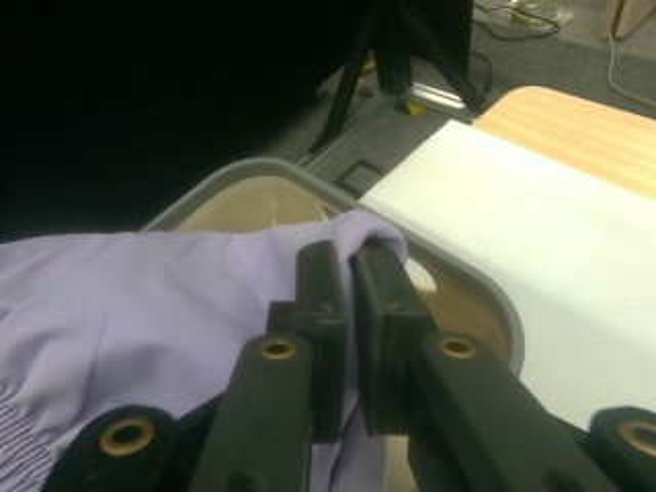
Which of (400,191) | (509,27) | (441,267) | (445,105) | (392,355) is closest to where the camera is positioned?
(392,355)

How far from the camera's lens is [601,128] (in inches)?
14.51

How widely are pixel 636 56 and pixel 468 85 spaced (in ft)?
1.690

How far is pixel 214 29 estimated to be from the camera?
102.4 cm

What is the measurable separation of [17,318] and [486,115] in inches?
15.25

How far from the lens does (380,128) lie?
142.1 cm

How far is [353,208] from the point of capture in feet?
0.749

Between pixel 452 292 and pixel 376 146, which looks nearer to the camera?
pixel 452 292

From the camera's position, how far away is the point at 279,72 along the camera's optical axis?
1271 millimetres

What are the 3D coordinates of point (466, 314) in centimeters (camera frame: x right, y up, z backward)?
(5.9, -3.0, -19.6)

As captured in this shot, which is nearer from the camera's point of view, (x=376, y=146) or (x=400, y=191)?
(x=400, y=191)

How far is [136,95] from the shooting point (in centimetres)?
95.2

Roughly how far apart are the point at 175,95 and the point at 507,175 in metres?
0.911

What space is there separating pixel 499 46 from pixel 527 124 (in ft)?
4.438

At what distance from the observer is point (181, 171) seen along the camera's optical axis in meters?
1.158

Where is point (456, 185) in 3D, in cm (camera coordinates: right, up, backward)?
(9.4, 4.5, -33.5)

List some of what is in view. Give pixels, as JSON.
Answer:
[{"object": "garment", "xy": [177, 298]}]

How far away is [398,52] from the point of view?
135.6 centimetres
